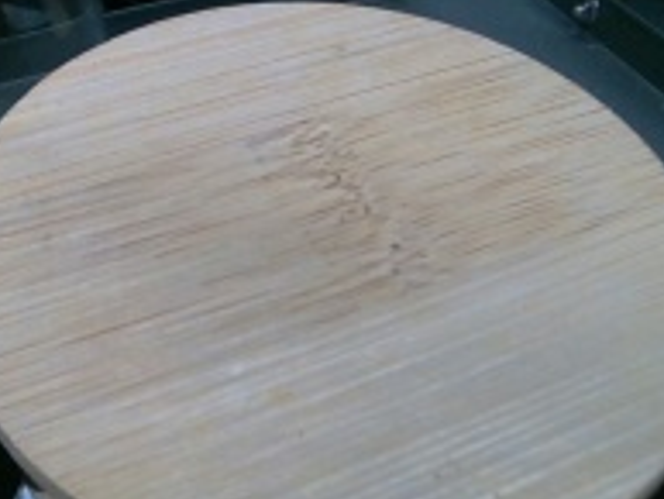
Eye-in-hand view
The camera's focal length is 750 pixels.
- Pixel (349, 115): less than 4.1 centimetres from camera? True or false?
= false
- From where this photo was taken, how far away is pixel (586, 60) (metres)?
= 0.323
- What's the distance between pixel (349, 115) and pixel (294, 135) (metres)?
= 0.007
